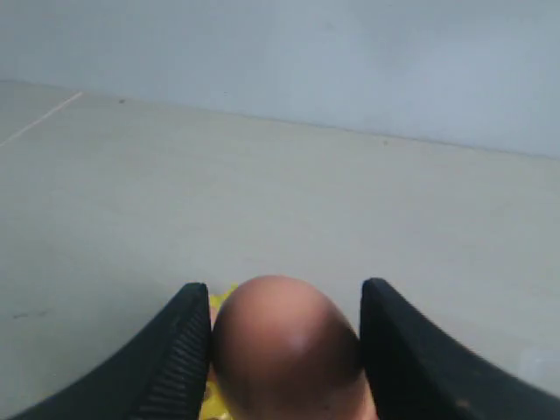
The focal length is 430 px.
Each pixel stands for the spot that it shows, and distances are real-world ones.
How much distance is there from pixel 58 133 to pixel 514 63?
614 mm

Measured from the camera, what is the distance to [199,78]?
1.919ft

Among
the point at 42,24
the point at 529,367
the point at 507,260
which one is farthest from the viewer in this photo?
the point at 42,24

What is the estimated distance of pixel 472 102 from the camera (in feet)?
1.32

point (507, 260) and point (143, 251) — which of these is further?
point (143, 251)

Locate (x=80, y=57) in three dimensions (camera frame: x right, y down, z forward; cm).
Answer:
(-32.1, -22.1, 70.6)

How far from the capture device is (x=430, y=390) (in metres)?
0.07

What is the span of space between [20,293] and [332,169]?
33.1cm

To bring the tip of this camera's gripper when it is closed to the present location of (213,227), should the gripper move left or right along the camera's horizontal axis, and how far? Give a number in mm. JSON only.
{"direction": "left", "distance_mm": 66}

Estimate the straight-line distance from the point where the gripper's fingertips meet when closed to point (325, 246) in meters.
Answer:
0.26

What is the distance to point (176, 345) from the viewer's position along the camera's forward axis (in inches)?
3.44

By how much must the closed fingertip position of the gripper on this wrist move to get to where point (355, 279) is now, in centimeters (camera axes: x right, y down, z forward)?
(5.9, 3.4, 22.2)

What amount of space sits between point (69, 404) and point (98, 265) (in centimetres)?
38.7

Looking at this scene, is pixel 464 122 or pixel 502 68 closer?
pixel 502 68

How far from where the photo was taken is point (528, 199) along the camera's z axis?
36.5 centimetres

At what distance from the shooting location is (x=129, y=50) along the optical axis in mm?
626

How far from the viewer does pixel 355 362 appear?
0.11m

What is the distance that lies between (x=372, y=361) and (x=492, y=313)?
0.23 metres

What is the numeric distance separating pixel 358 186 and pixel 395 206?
1.81 inches

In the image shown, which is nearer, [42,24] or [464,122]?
[464,122]

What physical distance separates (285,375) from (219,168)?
16.35 inches

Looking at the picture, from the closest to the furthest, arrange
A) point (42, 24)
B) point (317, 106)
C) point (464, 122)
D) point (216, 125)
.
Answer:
point (464, 122) → point (317, 106) → point (216, 125) → point (42, 24)

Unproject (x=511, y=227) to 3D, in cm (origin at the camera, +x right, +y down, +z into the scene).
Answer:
(18.6, 2.7, 34.8)

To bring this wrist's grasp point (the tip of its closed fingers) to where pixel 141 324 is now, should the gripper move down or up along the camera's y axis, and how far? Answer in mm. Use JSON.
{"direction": "down", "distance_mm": 74}

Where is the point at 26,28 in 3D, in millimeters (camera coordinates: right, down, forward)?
(-428, -280, 738)

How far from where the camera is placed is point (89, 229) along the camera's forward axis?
469mm

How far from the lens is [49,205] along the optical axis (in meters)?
0.52
